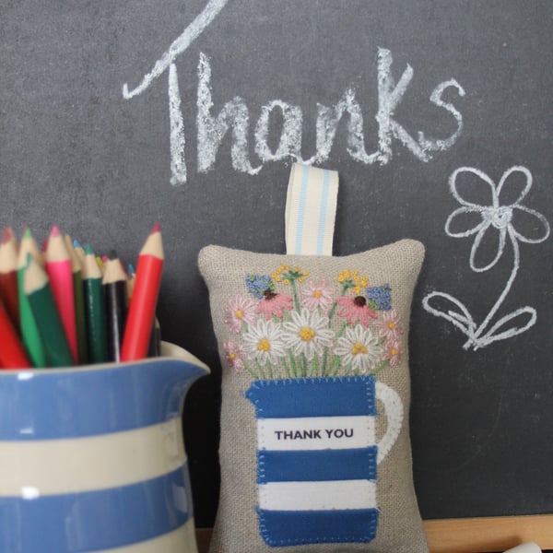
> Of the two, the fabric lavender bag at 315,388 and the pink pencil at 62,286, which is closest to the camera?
the pink pencil
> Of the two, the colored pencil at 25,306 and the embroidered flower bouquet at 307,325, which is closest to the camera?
the colored pencil
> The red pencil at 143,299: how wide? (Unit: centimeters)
0.9 centimeters
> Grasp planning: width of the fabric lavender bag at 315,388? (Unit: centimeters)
8.7 centimeters
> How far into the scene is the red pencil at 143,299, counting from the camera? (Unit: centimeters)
44.4 centimeters
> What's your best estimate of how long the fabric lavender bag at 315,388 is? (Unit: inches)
7.1 inches
